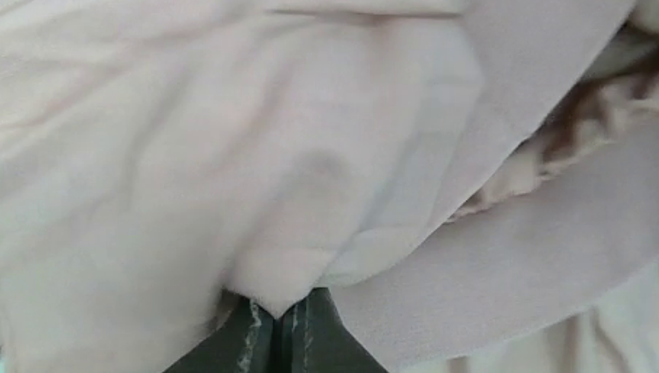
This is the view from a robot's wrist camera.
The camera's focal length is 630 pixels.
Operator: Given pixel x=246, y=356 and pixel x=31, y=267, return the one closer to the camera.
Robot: pixel x=246, y=356
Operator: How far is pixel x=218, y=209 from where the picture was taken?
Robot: 15.4cm
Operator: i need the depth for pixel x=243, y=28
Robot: 15.7cm
